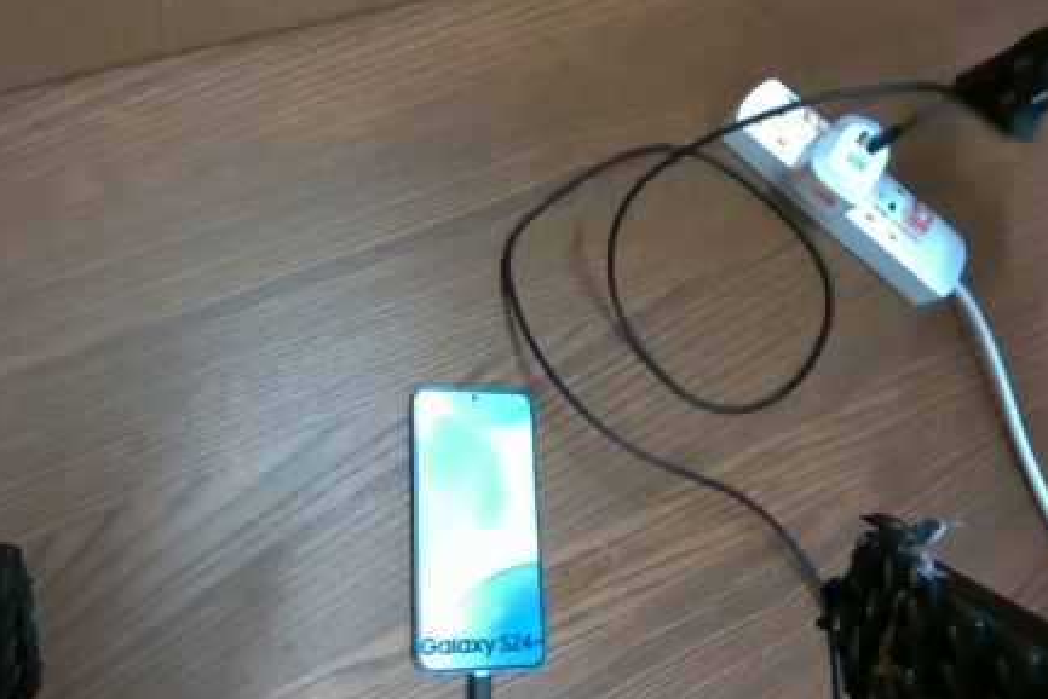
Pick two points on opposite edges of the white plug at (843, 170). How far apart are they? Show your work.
Actual span ≈ 17.9 cm
Endpoints: (778, 116), (962, 270)
Apparent span = √((962 - 778)² + (270 - 116)²) = 240 px
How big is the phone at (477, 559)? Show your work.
Actual span ≈ 15.6 cm
Endpoints: (475, 389), (479, 667)
Apparent span = √((479 - 475)² + (667 - 389)²) = 278 px
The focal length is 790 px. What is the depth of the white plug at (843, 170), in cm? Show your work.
Distance from the camera = focal length · actual span / apparent span = 790 · 17.9 / 240 = 58.9 cm
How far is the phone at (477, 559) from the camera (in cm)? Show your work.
Distance from the camera = focal length · actual span / apparent span = 790 · 15.6 / 278 = 44.3 cm
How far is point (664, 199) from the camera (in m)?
0.56
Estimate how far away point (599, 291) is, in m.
0.53
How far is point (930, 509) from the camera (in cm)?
54.6
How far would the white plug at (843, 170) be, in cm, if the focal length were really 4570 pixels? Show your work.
Distance from the camera = focal length · actual span / apparent span = 4570 · 17.9 / 240 = 340.8 cm
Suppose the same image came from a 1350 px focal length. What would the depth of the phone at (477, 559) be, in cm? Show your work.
Distance from the camera = focal length · actual span / apparent span = 1350 · 15.6 / 278 = 75.8 cm
